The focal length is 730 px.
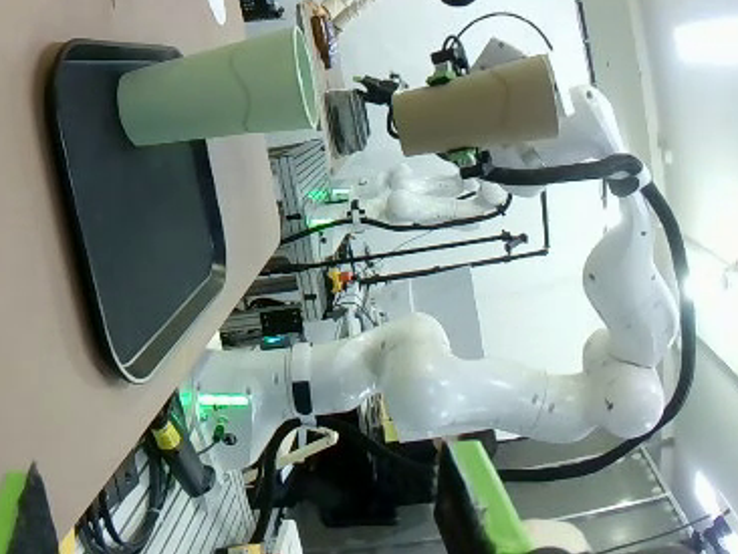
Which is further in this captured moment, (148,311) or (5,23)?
(148,311)

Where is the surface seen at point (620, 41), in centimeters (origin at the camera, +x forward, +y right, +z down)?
(413.0, 156.4, -138.5)

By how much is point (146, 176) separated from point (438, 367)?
53.9 cm

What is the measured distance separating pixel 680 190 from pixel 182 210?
3848mm

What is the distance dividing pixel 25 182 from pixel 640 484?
4.15 metres

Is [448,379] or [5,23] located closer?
[5,23]

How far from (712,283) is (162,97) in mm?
3839

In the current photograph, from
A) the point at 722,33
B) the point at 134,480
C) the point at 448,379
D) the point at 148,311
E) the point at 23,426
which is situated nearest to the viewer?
the point at 23,426

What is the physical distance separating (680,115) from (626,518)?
2.23 meters

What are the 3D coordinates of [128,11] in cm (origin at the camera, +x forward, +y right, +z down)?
(65.4, -23.1, -26.0)

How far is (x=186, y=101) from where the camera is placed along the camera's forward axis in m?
0.54

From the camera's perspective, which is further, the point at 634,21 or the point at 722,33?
the point at 634,21

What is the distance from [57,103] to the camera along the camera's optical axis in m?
0.45

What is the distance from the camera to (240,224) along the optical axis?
3.324ft

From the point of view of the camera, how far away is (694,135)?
3.74 m

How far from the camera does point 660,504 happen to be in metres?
3.83

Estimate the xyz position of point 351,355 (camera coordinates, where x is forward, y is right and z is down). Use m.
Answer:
(1.074, -0.023, 0.116)

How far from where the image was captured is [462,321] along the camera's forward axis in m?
2.68

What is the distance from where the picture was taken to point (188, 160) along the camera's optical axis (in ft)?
2.54

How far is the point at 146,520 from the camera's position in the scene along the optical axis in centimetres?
84.0

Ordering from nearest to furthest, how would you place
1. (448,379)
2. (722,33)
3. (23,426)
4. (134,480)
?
(23,426) < (134,480) < (448,379) < (722,33)

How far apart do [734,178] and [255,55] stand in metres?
3.50

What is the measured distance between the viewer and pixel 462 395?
40.47 inches
